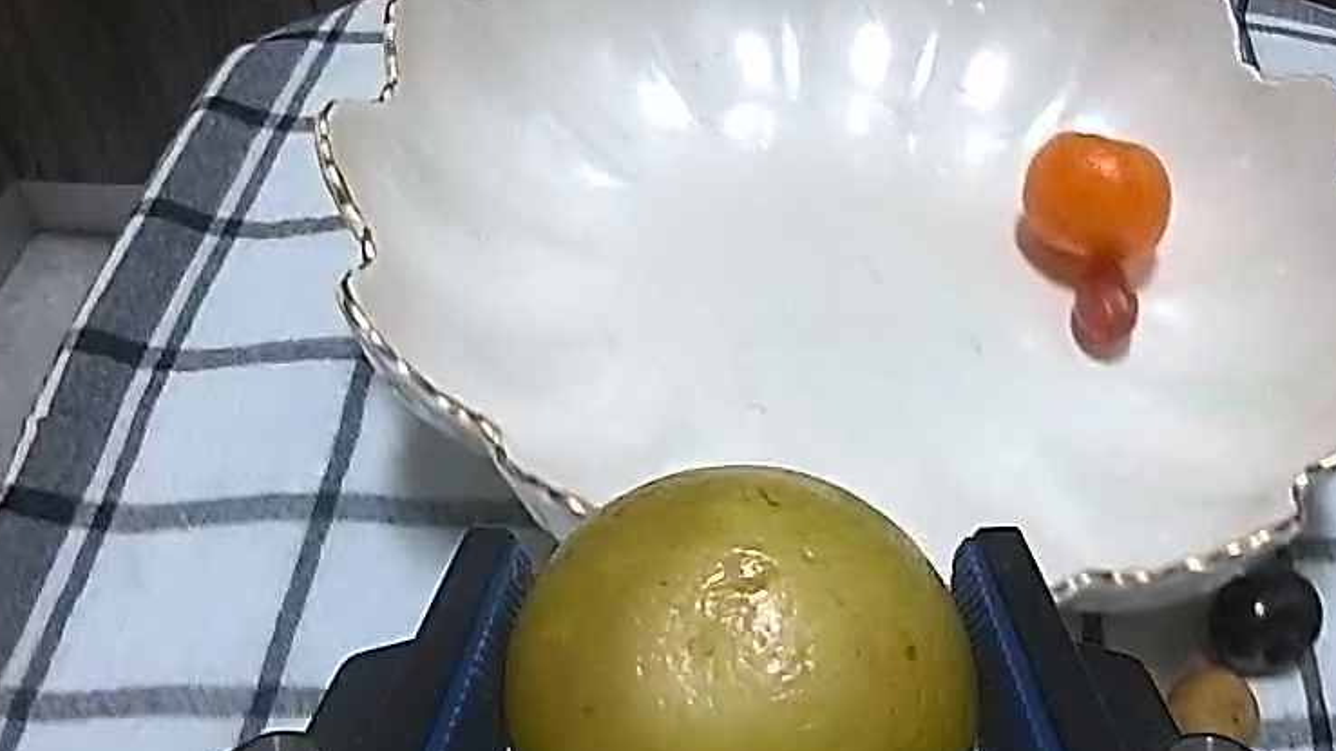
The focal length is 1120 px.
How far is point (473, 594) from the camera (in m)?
0.100
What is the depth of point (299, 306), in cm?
30.4
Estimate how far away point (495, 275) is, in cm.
29.2
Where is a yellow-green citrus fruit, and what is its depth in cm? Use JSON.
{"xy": [741, 697], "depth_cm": 8.7}
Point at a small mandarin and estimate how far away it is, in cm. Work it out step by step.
Pixel: (1094, 194)
Opposite edges: (1096, 134), (1096, 263)
Size in pixels = 263 - 134 = 129 px
Real size: about 3.7 cm
Depth = focal length * real size / size in pixels = 1120 * 3.7 / 129 = 32.1 cm
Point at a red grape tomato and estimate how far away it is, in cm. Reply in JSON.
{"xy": [1103, 312], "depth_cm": 29.5}
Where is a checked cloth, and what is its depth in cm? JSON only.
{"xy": [176, 525], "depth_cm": 24.6}
